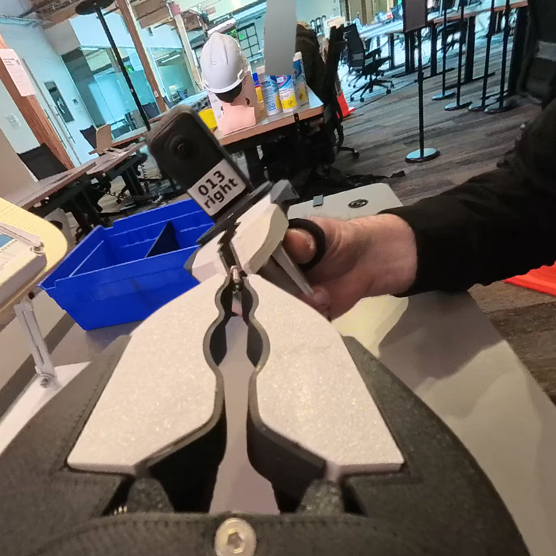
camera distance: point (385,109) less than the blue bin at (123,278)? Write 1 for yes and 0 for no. 0
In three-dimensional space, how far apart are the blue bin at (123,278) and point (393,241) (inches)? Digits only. 13.3
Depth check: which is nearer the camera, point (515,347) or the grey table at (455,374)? grey table at (455,374)
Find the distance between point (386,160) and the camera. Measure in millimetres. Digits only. 3159
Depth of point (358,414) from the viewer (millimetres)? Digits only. 73
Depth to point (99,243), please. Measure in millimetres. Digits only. 606
